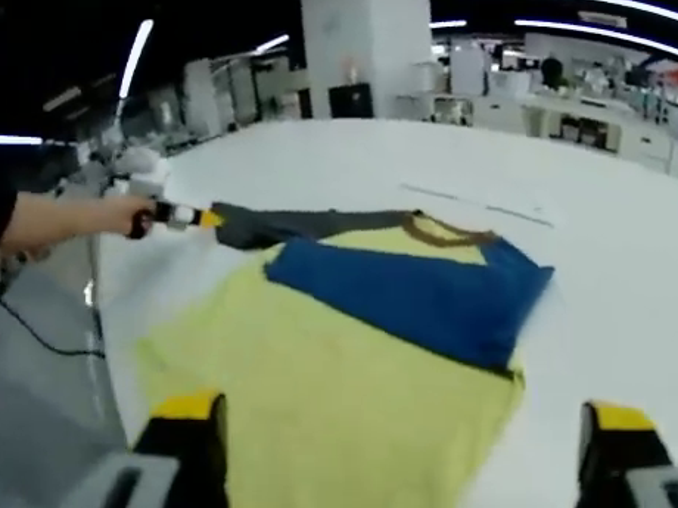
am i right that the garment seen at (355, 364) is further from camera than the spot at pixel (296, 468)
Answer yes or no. yes
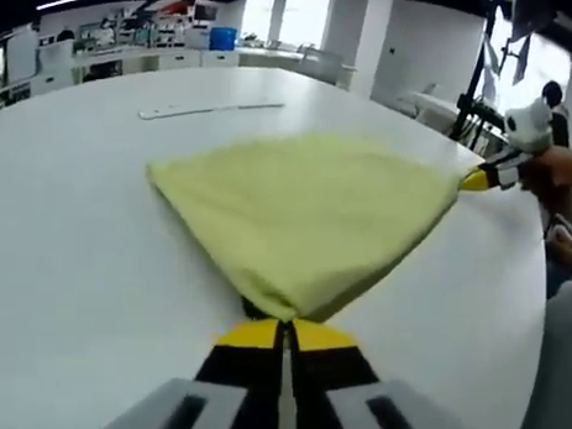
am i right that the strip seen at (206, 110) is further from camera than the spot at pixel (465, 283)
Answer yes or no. yes
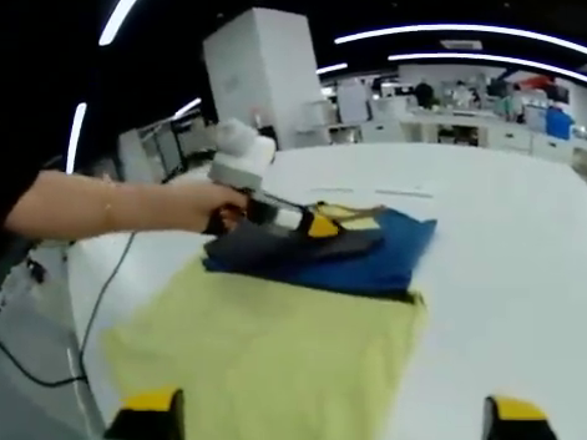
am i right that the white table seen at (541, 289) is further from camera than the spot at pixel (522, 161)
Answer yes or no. no
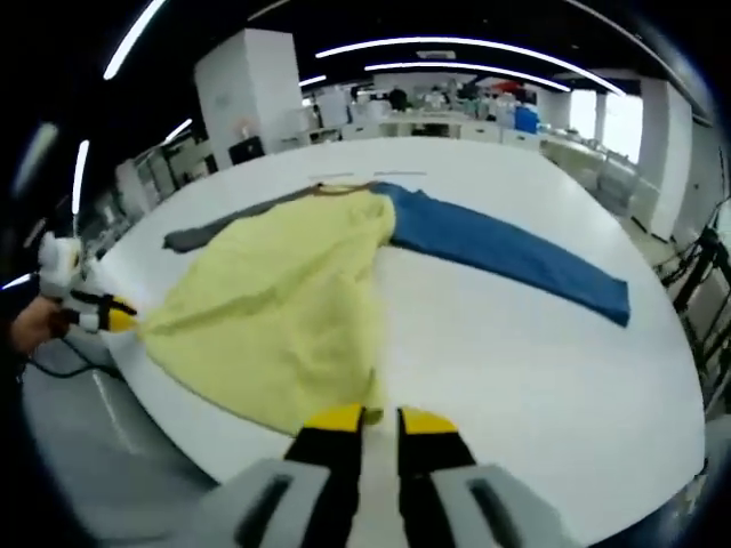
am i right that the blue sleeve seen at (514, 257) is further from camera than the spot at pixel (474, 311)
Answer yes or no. yes
